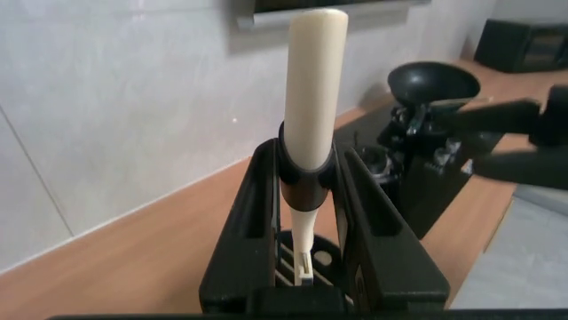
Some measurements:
Looking through the camera, the spot at <230, 123> is about 74.5cm away.
As for the spot at <57, 60> and the spot at <231, 98>, the farther away is the spot at <231, 98>.
Checking the spot at <493, 215> against the spot at <540, 204>, the one with less depth is the spot at <493, 215>.
Depth-wise, of the spot at <81, 103> and the spot at <228, 182>, the nearer is the spot at <81, 103>.
In the real scene, the spot at <493, 215> and the spot at <228, 182> are separated by 62.2cm, point to point.
Going straight from the spot at <57, 60> to the spot at <540, 204> covers 229.9cm.
